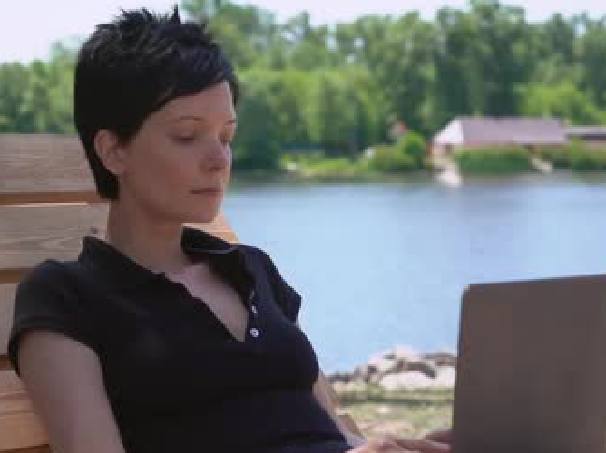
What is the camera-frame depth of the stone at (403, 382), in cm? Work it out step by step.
Edge pixels: (378, 383), (435, 382)
Physical span across the view: about 34.6 cm
Apparent span = sqrt((435 - 378)^2 + (383 - 382)^2) = 57 px
Focal length: about 1530 px
Distance = focal length * physical span / apparent span = 1530 * 34.6 / 57 = 928.7 cm
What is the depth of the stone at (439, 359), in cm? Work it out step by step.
Edge pixels: (423, 357), (456, 359)
Physical span across the view: about 23.4 cm
Apparent span = sqrt((456 - 423)^2 + (359 - 357)^2) = 33 px
Distance = focal length * physical span / apparent span = 1530 * 23.4 / 33 = 1084.9 cm
